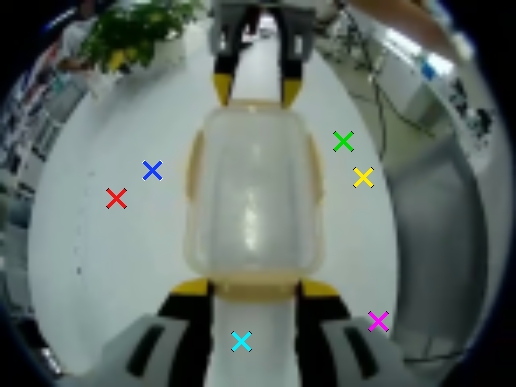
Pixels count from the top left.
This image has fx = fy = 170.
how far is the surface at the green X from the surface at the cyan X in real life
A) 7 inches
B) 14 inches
B
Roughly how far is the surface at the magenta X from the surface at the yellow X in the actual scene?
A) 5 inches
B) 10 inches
B
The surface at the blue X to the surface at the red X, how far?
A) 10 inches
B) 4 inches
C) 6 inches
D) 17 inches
B
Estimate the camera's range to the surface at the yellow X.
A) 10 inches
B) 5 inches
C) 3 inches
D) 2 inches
A
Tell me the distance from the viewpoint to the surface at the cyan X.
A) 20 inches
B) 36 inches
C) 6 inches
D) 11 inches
C
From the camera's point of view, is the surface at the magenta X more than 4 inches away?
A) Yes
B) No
A
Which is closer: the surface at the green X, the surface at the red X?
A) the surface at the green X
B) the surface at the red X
B
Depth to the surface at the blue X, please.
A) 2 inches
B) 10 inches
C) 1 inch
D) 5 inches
B
